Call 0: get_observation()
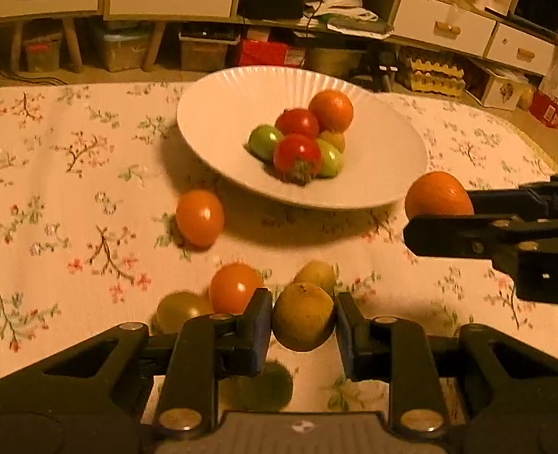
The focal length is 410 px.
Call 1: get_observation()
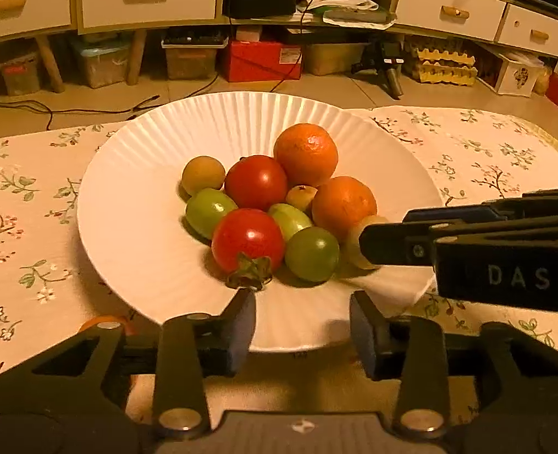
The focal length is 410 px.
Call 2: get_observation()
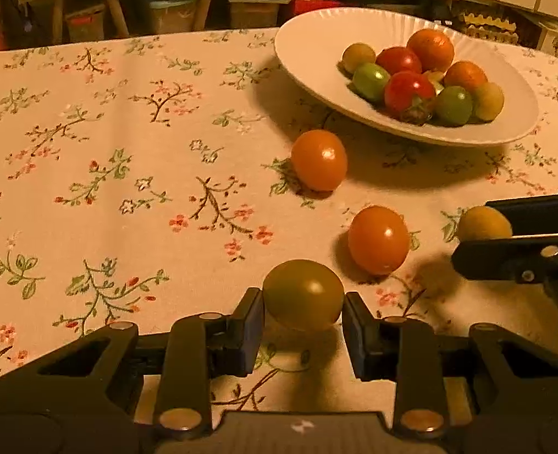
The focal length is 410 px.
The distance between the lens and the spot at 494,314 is 18 centimetres.
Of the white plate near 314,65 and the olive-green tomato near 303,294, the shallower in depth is the olive-green tomato.
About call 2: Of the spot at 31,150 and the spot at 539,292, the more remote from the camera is the spot at 31,150.
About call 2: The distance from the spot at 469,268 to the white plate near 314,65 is 20 centimetres.
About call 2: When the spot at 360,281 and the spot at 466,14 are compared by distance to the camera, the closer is the spot at 360,281.
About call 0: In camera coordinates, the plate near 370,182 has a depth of 32 centimetres.
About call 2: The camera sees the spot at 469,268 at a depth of 16 centimetres.
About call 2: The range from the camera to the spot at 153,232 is 20 centimetres.
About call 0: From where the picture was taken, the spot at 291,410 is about 20 centimetres away.
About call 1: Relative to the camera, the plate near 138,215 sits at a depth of 22 centimetres.
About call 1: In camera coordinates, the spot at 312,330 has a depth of 17 centimetres.
